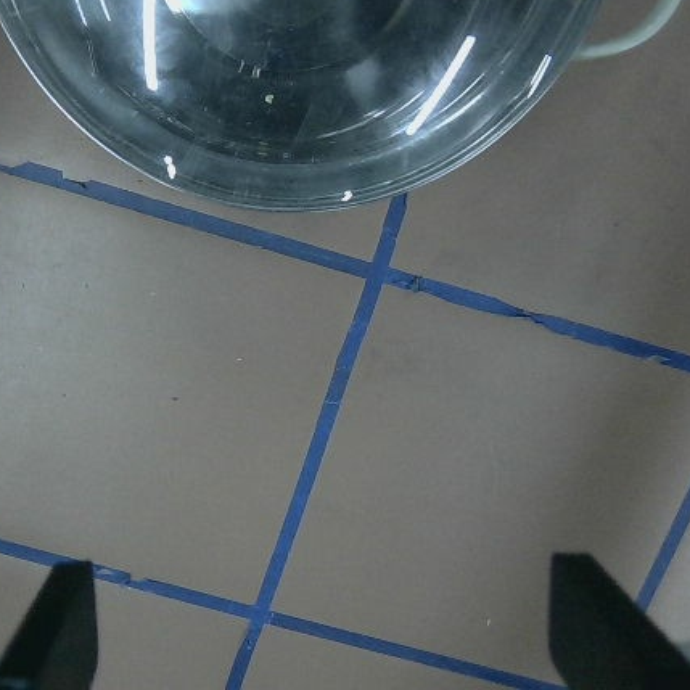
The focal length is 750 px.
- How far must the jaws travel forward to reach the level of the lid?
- 9.4 inches
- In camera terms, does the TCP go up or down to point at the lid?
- Up
